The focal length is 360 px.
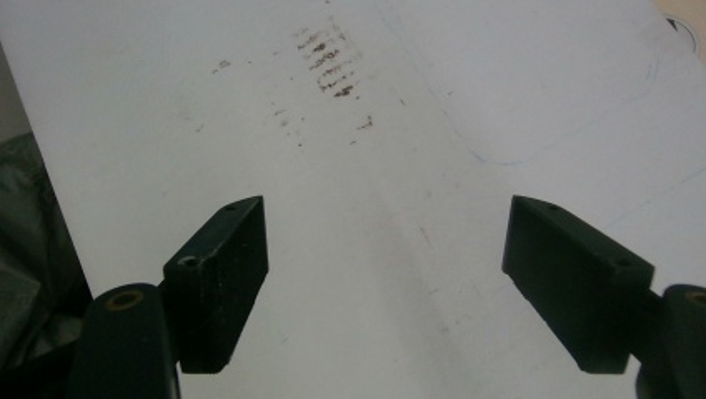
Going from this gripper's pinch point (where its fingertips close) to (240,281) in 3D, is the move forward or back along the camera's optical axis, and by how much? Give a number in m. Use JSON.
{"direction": "back", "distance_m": 0.028}

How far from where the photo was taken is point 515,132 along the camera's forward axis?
27.8cm

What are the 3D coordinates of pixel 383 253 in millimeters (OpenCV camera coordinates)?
(23, 39, 262)

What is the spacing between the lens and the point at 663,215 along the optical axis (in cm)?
26.2

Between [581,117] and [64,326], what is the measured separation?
1.808 ft

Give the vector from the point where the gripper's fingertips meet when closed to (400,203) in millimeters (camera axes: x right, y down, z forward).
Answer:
(27, -3, 156)

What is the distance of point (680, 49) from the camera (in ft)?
0.95

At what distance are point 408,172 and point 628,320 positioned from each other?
209mm

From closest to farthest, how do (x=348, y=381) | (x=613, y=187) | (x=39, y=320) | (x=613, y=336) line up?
(x=613, y=336), (x=348, y=381), (x=613, y=187), (x=39, y=320)

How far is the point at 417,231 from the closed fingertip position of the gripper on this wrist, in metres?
0.16

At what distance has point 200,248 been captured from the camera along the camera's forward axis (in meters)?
0.07

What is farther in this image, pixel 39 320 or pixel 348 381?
pixel 39 320

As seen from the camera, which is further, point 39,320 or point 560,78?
point 39,320

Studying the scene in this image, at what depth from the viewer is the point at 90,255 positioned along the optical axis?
267mm

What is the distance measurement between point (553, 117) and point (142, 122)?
324mm

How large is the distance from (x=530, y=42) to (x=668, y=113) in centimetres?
11.8

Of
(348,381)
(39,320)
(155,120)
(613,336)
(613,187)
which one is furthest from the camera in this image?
(39,320)

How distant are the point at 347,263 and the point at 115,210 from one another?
0.18 meters

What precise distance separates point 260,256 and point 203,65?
252mm

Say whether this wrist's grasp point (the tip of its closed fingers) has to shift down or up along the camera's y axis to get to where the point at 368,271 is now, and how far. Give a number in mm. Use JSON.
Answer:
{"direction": "down", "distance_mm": 45}

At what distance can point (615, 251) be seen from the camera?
7.2cm

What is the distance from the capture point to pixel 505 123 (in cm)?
27.9

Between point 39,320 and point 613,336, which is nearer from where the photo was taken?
point 613,336

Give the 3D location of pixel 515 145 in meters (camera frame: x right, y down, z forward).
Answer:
(0.124, -0.041, 0.276)

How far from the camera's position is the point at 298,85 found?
0.952 feet

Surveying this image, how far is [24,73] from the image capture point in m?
0.30

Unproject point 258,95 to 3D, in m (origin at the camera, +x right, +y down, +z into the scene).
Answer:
(-0.075, -0.083, 0.290)
